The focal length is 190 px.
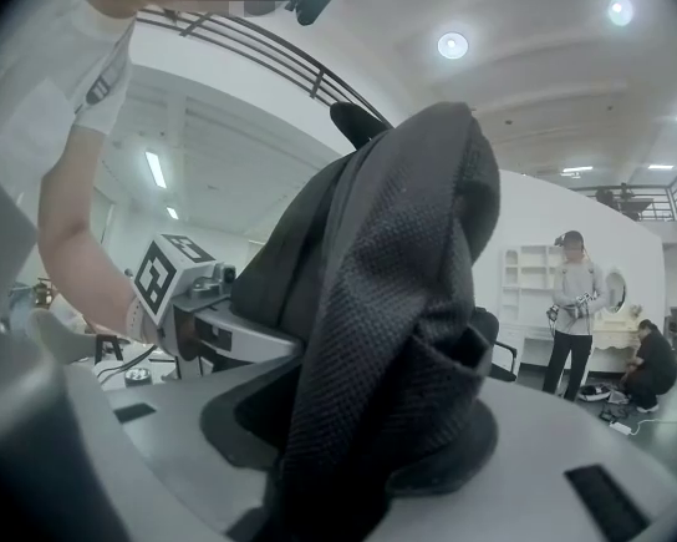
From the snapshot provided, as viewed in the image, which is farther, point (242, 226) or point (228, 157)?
point (242, 226)

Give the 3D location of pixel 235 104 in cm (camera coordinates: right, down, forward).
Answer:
(-82.9, -125.9, 104.4)

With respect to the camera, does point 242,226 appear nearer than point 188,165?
No

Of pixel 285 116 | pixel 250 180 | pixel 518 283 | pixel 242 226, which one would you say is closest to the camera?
pixel 285 116

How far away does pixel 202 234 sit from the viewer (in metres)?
4.780

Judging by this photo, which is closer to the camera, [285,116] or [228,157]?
[285,116]

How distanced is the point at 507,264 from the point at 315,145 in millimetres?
2928

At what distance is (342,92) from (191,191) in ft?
10.047

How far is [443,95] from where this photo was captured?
2665 mm

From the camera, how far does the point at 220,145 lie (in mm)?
1781

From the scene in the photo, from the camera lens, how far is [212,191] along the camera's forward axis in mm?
2906

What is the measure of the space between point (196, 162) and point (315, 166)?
174.5cm

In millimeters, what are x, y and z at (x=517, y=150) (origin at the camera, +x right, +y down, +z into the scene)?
(5192, -3439, 3422)

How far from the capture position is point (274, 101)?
118.0 cm

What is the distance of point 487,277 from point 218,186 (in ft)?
14.921

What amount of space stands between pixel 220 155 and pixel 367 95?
2152 millimetres

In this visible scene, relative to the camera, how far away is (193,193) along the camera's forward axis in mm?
2918

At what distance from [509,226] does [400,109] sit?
258.8 centimetres

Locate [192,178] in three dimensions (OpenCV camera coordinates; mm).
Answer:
(-2412, -1428, 2445)

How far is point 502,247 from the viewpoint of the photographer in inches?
85.98

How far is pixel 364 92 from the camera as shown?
190.0cm

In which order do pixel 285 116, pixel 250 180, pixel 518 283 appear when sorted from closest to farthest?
pixel 285 116
pixel 518 283
pixel 250 180

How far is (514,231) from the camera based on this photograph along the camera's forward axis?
6.770 ft
